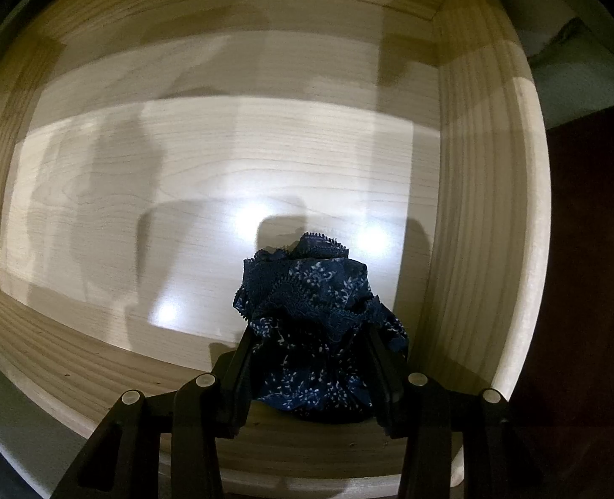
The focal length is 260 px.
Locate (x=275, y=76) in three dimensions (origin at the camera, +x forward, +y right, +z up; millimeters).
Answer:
(130, -19, 103)

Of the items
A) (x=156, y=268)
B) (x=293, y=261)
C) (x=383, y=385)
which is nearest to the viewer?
(x=383, y=385)

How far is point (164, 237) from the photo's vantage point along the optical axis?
13.3cm

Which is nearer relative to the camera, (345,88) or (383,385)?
(383,385)

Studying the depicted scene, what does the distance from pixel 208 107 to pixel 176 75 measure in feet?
0.135

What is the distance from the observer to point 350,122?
5.23 inches

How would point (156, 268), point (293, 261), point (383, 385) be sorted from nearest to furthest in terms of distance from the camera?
point (383, 385) → point (293, 261) → point (156, 268)

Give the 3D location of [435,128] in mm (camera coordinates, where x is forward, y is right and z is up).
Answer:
(134, 78, 75)

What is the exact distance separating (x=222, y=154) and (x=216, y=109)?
0.098 feet

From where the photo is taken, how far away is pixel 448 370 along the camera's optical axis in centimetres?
10.4

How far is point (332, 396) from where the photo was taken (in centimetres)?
9.7

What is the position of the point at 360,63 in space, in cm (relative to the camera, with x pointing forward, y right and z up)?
(13.0, 3.3, 11.6)

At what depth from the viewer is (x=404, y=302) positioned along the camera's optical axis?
0.142 meters

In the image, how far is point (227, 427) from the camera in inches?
2.37

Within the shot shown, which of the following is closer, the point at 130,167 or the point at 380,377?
the point at 380,377

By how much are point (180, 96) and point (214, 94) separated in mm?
23

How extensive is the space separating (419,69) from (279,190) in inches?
4.93

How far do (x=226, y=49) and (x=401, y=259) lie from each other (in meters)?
0.172

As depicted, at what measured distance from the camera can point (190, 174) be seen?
132 millimetres

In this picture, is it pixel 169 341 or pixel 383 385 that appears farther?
pixel 169 341

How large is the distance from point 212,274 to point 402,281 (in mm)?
106

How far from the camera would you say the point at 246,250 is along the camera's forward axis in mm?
135

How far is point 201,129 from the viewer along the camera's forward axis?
0.429 feet
